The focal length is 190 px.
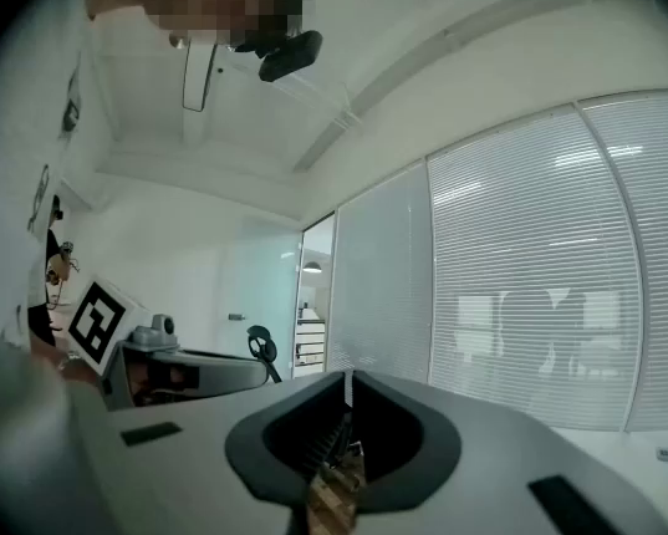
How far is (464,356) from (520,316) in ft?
1.14

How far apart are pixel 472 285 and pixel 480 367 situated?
0.43m

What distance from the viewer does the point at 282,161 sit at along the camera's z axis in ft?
8.89

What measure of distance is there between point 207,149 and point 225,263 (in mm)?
1574

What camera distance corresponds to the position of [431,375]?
35.18 inches

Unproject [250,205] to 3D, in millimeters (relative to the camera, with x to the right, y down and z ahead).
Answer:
(-1112, -820, 2387)

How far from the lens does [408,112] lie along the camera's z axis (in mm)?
1389

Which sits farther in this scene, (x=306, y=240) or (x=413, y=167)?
(x=306, y=240)

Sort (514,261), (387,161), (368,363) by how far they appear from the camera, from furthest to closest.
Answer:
(387,161)
(368,363)
(514,261)

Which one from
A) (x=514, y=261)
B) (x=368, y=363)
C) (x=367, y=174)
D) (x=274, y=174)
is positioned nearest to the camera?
(x=514, y=261)

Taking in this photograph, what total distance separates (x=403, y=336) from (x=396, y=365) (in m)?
0.20

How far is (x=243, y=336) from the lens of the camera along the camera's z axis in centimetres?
209.3

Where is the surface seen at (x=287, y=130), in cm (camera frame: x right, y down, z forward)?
(-63.6, -180.4, 218.7)

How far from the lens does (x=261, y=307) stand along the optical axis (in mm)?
2287

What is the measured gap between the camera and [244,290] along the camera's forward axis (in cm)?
220.0

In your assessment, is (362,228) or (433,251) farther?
(362,228)

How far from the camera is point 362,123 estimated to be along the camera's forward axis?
1.97 metres

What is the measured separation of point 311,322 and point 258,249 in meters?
1.25

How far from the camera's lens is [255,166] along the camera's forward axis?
2.49m

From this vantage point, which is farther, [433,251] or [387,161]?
[387,161]

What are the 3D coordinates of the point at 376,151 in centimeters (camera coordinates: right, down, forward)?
(39.0, -115.0, 166.7)

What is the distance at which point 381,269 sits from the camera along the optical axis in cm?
139.0

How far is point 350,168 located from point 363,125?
0.61 metres
